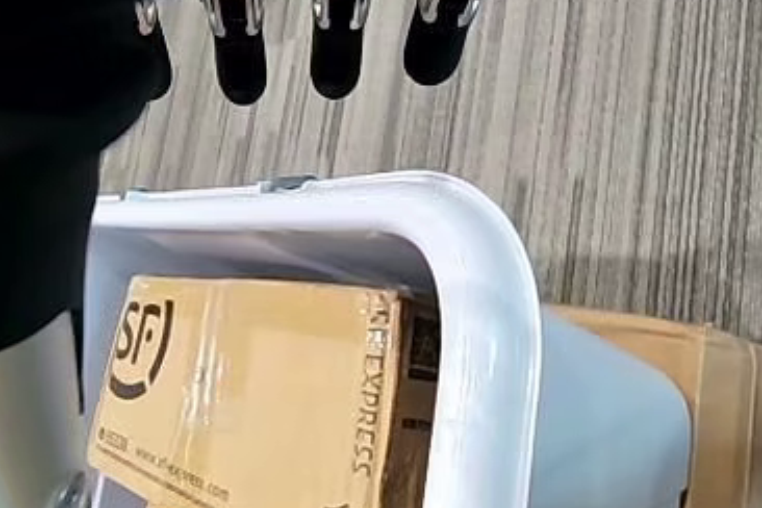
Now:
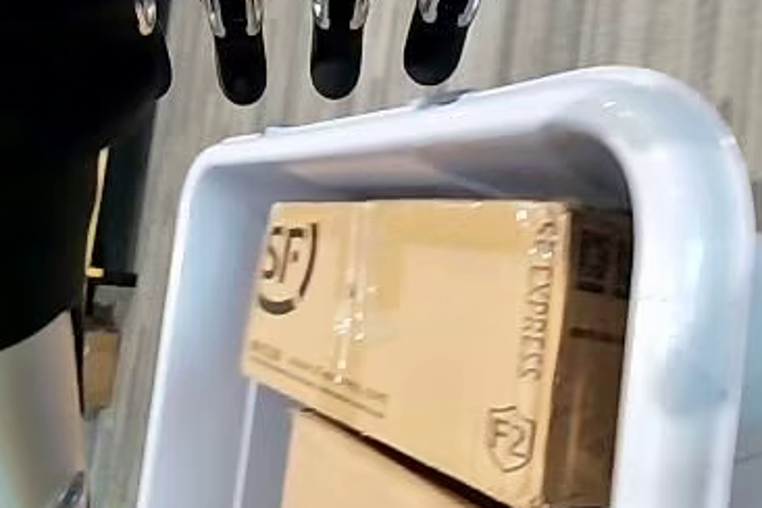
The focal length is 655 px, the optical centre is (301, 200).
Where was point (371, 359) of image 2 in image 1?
[215, 450]
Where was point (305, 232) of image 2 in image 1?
[159, 309]
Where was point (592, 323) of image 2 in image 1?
[424, 414]
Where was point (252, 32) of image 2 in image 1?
on the gripper
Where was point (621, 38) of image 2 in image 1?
[491, 114]
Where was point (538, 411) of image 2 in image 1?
out of view
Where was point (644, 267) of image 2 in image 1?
[449, 382]
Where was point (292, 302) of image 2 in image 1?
[142, 386]
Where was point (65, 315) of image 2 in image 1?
on the gripper
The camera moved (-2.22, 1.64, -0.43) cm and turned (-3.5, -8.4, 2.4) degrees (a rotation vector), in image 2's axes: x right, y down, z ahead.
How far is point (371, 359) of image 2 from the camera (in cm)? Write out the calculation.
Match in image 1: (215, 450)
Lens distortion: small
Corrected for the turn = (215, 450) rotated by (3.5, 8.4, -2.4) degrees = (322, 405)
Shift in x = 322 − 371 = -49 px
Pixels from centre = 322 − 301 = 21 px
Depth = (focal length × move right − pixels from centre × move ahead) / shift = (655 × (-2.22) − 21 × (-0.43)) / (-49) = (-1454.1 − (-9.03)) / (-49) = -1445.07 / (-49) = 29.5 cm
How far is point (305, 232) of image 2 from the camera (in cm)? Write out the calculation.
Match in image 1: (159, 309)
Lens distortion: small
Corrected for the turn = (159, 309) rotated by (3.5, 8.4, -2.4) degrees = (262, 270)
Shift in x = 262 − 305 = -43 px
Pixels from centre = 262 − 301 = -39 px
Depth = (focal length × move right − pixels from centre × move ahead) / shift = (655 × (-2.22) − (-39) × (-0.43)) / (-43) = (-1454.1 − 16.77) / (-43) = -1470.87 / (-43) = 34.2 cm
